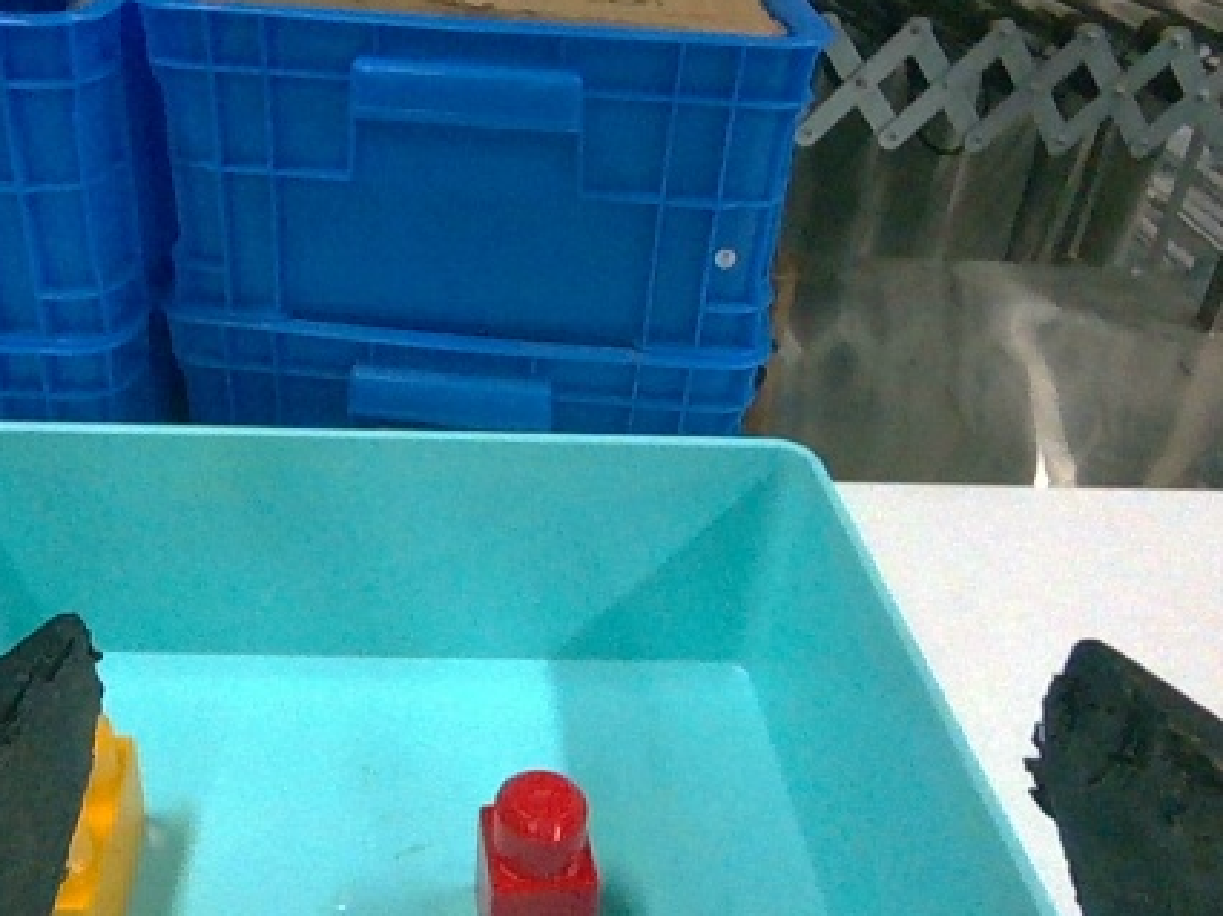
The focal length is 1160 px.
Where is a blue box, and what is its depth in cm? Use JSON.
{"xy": [363, 521], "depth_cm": 41.5}
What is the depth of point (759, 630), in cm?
42.8
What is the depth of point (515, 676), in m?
0.436
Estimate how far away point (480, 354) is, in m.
0.579
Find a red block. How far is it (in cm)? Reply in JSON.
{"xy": [538, 871], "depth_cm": 31.3}
